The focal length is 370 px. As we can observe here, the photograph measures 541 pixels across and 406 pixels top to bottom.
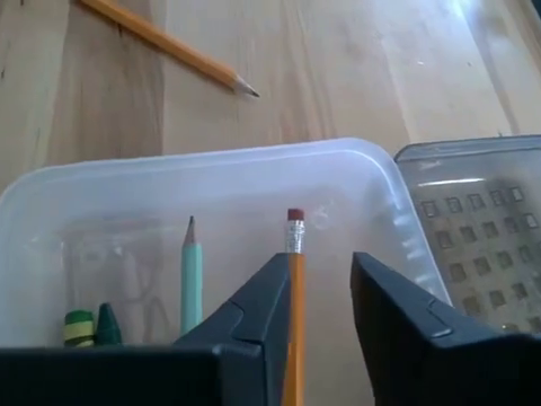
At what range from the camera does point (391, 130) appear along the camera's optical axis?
8.12 inches

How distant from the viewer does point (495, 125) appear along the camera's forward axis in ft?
0.772

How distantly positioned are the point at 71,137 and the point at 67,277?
0.058 meters

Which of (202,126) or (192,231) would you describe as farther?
(202,126)

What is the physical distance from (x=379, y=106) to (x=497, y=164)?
7.6 cm

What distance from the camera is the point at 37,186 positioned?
0.366 feet

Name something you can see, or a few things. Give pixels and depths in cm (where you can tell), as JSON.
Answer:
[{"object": "supply box", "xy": [144, 214], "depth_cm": 14.3}, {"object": "orange pencil", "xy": [294, 282]}]

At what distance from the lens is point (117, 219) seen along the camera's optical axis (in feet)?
0.467

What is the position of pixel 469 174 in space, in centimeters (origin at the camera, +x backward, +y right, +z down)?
(-20.3, 11.3, -1.6)

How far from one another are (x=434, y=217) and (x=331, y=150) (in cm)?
8.2

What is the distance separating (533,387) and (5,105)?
184mm

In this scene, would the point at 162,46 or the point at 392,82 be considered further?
the point at 392,82

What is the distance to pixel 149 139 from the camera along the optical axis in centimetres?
16.1

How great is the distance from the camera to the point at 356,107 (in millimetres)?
205

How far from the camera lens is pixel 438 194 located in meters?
0.192

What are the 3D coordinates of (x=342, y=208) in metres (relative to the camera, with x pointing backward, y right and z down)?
(-0.165, 0.033, 0.002)

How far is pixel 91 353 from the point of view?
0.036 metres

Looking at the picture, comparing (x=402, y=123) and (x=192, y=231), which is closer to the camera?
(x=192, y=231)
